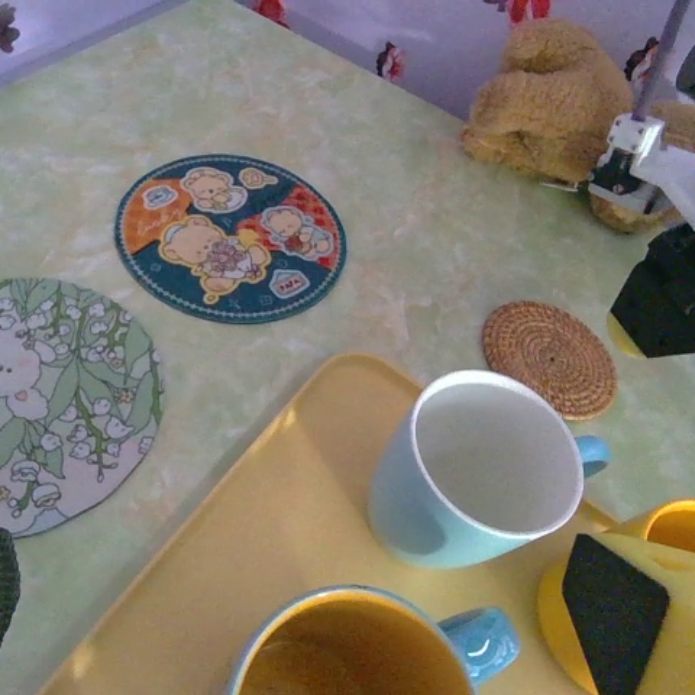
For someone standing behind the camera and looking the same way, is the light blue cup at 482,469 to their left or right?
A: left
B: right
B
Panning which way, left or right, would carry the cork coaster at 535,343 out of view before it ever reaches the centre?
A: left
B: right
A
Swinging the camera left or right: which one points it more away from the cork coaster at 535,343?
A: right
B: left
B
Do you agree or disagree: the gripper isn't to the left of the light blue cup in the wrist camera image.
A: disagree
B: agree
A
